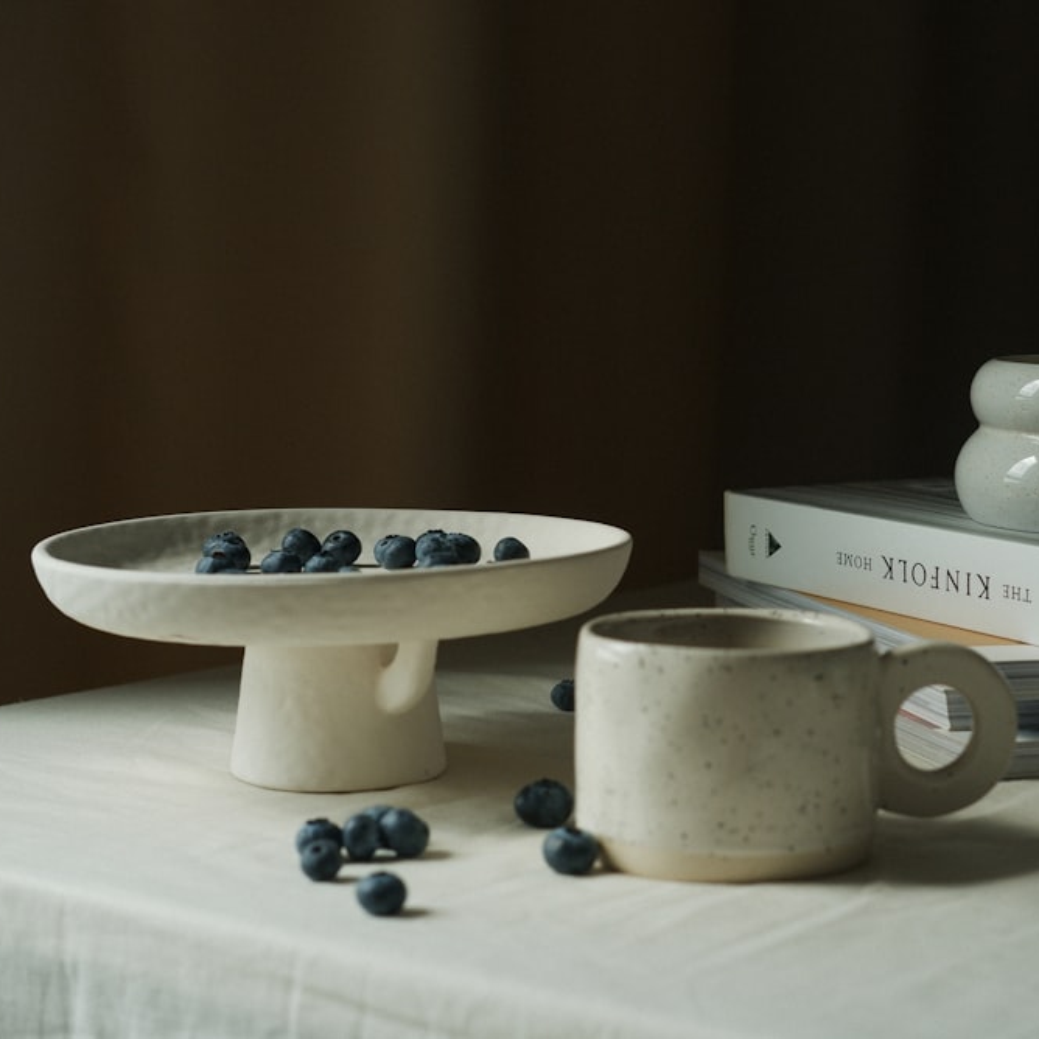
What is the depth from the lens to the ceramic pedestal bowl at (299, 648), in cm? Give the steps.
Edges: (31, 565), (626, 565)
True size across the line of sight ≈ 25.7 cm
Size in the image = 626 − 31 = 595 px
Focal length ≈ 1740 px
Depth = focal length × true size / size in the image = 1740 × 25.7 / 595 = 75.2 cm
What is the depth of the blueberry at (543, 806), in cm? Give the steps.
Edges: (513, 803), (573, 803)
True size across the line of sight ≈ 2.4 cm
Size in the image = 573 − 513 = 60 px
Depth = focal length × true size / size in the image = 1740 × 2.4 / 60 = 69.6 cm
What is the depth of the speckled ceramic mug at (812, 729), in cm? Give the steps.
Edges: (573, 745), (1015, 745)
True size across the line of sight ≈ 15.5 cm
Size in the image = 1015 − 573 = 442 px
Depth = focal length × true size / size in the image = 1740 × 15.5 / 442 = 61.0 cm
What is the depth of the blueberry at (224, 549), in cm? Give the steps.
Edges: (196, 566), (251, 566)
True size across the line of sight ≈ 2.5 cm
Size in the image = 251 − 196 = 55 px
Depth = focal length × true size / size in the image = 1740 × 2.5 / 55 = 79.1 cm
